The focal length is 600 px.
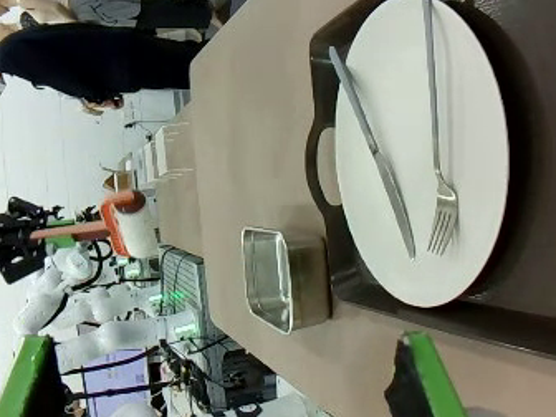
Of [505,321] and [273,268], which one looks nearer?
[505,321]

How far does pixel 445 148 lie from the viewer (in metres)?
0.455

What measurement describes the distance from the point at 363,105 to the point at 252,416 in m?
0.810

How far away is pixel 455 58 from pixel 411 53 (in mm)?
61

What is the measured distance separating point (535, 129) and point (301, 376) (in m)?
0.554

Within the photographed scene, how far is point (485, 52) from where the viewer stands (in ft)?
1.367

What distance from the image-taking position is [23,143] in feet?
12.504

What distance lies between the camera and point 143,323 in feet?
7.744

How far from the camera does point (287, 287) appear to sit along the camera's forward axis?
729 mm

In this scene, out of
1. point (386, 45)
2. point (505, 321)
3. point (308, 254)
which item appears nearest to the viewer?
point (505, 321)

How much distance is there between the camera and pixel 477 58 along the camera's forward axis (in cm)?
40.0

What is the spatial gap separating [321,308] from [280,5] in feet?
1.341

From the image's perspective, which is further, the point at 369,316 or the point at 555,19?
the point at 369,316

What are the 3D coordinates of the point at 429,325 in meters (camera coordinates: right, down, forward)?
(0.129, 0.099, 0.493)

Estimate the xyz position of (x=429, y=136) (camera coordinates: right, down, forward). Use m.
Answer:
(0.123, -0.058, 0.476)

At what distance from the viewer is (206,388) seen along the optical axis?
229.4 cm

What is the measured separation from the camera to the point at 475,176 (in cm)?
42.3

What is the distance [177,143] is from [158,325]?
737mm

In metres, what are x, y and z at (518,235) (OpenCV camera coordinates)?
(0.172, 0.020, 0.405)

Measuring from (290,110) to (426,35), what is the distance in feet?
1.183

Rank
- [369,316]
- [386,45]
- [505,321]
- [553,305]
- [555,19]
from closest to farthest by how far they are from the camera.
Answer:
[555,19]
[553,305]
[505,321]
[386,45]
[369,316]

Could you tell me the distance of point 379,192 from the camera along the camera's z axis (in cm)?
55.9

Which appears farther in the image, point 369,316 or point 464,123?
point 369,316
